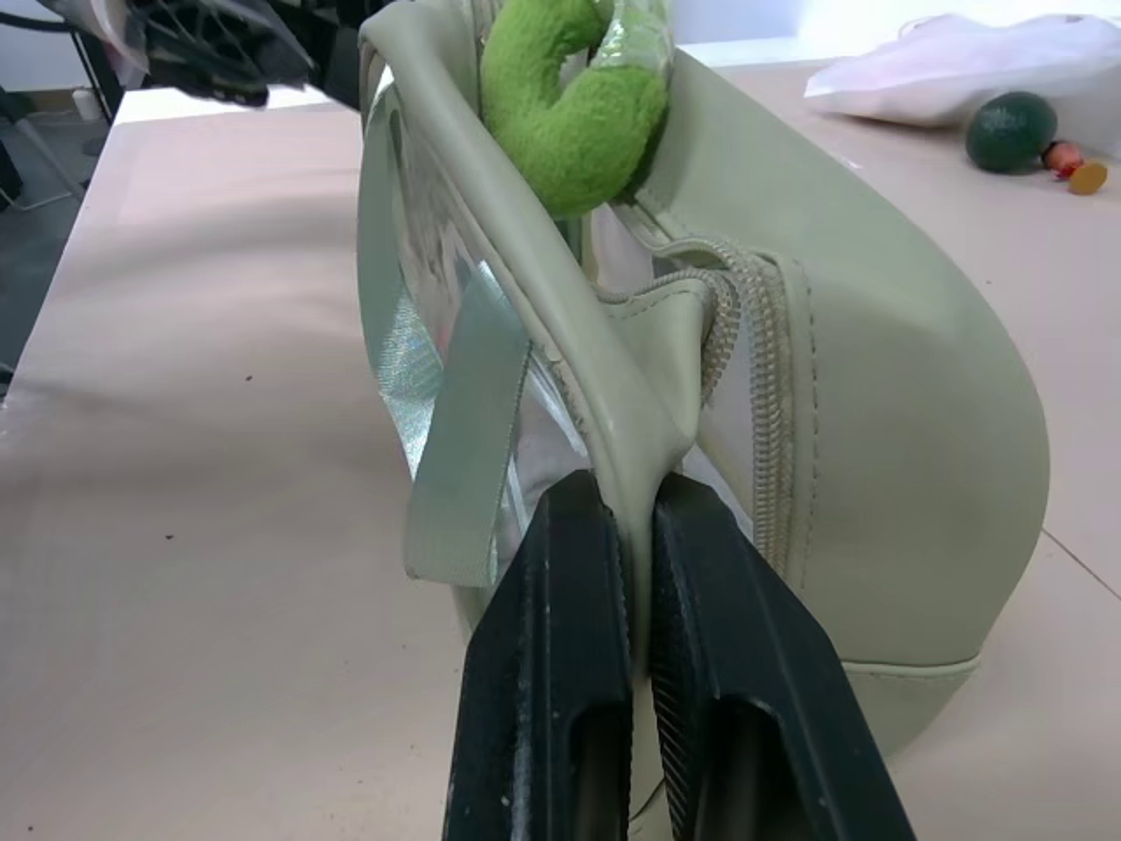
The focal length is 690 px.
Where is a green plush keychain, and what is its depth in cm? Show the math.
Position in the image: (578, 139)
Edge pixels: (484, 108), (664, 108)
Size in pixels = 664 − 484 = 180 px
True size ≈ 3.3 cm
Depth = focal length × true size / size in pixels = 690 × 3.3 / 180 = 12.7 cm
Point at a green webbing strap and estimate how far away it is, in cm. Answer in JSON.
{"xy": [452, 412], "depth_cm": 12.8}
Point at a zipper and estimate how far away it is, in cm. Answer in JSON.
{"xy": [745, 281], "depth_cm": 9.5}
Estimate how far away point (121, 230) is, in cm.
44.6
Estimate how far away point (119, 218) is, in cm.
46.1
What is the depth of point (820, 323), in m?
0.097
